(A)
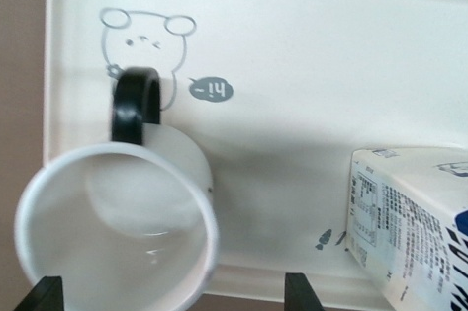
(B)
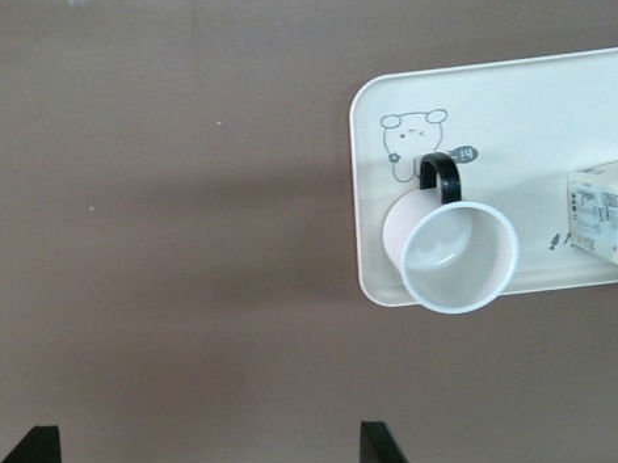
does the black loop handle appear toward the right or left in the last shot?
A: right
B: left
A: right

